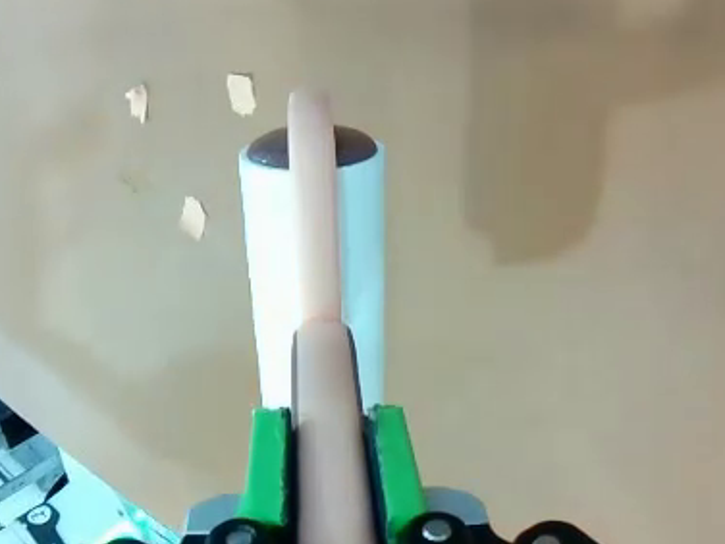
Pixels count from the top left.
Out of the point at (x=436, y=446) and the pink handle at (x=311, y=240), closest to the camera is the pink handle at (x=311, y=240).
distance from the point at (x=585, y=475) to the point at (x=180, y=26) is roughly 33.0cm
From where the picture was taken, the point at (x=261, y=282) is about 19.0cm away.
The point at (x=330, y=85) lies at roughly 33.2cm from the camera.
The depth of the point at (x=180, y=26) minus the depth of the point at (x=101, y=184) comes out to -11.6cm.
